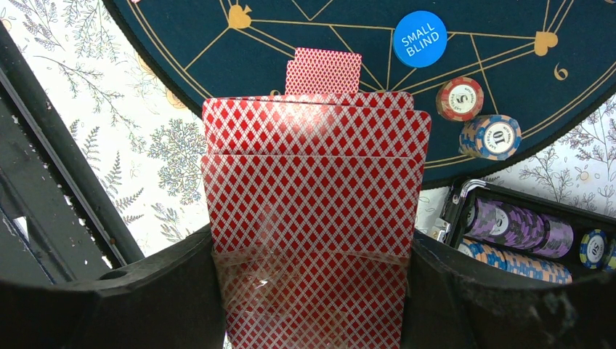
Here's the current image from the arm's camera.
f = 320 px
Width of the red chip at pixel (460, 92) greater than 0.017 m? yes
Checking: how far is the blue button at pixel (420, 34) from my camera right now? 0.290 m
